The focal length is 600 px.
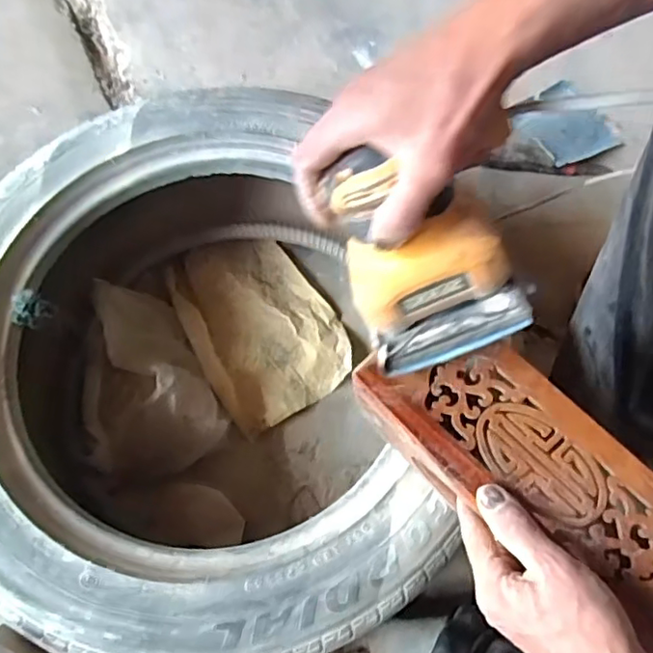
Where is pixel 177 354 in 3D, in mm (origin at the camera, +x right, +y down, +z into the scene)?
(-183, 36, 739)

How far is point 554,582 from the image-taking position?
329 millimetres

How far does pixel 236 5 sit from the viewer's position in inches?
40.89

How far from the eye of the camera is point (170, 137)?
2.174 ft

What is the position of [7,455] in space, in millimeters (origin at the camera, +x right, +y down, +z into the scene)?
(-295, 121, 549)

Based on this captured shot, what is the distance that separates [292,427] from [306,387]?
5.4cm

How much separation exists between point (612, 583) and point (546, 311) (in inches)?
20.18

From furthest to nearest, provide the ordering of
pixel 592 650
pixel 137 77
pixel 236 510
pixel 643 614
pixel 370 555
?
pixel 137 77, pixel 236 510, pixel 370 555, pixel 643 614, pixel 592 650

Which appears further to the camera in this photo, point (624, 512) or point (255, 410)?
point (255, 410)

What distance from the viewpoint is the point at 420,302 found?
38.5cm

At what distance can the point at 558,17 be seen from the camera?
28.9 centimetres

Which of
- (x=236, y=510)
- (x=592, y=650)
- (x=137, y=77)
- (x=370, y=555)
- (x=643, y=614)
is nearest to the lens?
(x=592, y=650)

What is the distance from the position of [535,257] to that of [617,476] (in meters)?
0.499

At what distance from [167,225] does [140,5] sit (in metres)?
0.404

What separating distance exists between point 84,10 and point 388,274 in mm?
949

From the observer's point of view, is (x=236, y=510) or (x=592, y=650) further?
(x=236, y=510)

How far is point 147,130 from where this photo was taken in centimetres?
66.3

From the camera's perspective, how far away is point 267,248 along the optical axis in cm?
83.2

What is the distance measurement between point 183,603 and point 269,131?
0.475 metres

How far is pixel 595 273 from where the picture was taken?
1.962ft

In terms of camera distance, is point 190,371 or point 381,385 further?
point 190,371

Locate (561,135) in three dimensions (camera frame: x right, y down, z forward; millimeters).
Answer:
(340, -272, 885)

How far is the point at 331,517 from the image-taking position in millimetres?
522
